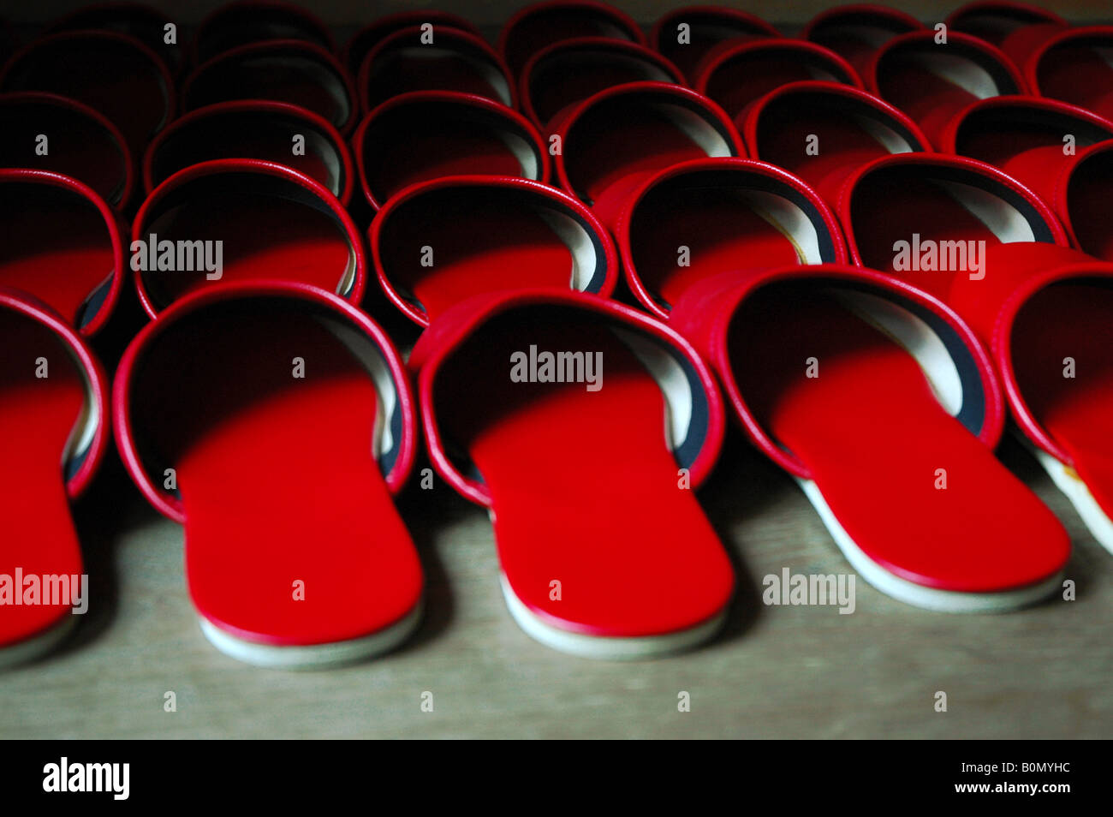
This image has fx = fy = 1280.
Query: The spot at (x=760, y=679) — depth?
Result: 13.5 inches
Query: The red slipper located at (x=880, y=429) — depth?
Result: 16.1 inches
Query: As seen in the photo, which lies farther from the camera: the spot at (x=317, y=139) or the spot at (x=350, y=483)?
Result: the spot at (x=317, y=139)
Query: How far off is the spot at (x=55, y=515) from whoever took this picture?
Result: 14.1 inches
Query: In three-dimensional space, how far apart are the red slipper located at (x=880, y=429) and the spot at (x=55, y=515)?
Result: 9.9 inches
